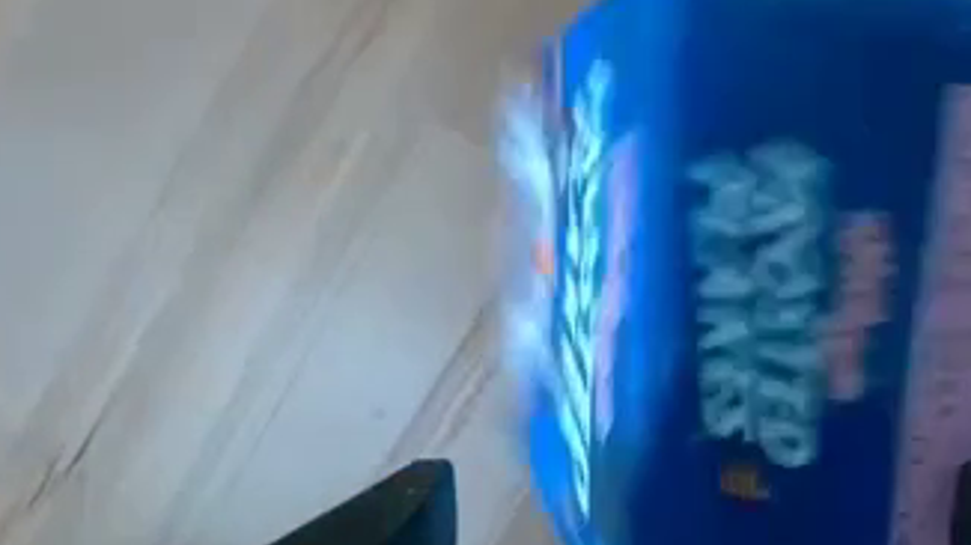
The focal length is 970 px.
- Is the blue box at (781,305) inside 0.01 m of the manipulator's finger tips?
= no
